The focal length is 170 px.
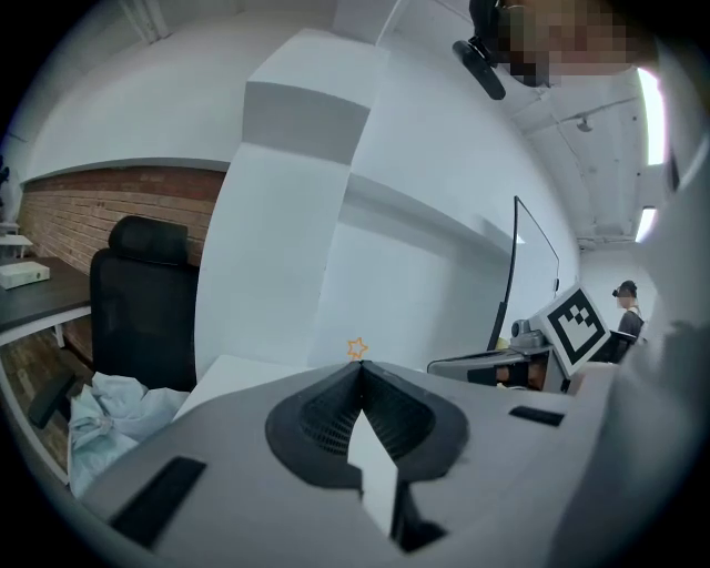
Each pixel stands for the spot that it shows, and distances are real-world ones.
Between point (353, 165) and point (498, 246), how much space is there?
37.43 inches

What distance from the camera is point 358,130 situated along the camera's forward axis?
42.4cm

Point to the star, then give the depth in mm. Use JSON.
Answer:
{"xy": [356, 348], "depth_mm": 788}

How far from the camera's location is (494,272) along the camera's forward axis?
1.06m

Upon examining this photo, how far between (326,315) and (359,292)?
18.5 cm

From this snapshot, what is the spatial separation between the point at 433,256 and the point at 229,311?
955 millimetres

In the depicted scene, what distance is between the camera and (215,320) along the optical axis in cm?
44.2

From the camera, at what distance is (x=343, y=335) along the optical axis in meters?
0.76

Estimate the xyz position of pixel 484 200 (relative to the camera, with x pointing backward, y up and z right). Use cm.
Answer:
(-76.3, 46.4, 72.6)

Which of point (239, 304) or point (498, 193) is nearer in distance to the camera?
point (239, 304)

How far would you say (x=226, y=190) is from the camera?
16.56 inches

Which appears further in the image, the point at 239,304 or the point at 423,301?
the point at 423,301

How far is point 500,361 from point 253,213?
2.085 feet

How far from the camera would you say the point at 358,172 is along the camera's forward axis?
554mm

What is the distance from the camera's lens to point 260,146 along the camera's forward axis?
43.0 centimetres

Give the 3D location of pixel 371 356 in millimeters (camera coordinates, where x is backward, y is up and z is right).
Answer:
(-817, -390, 74)

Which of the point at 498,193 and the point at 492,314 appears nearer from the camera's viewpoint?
the point at 498,193

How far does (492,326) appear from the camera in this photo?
3.659 ft
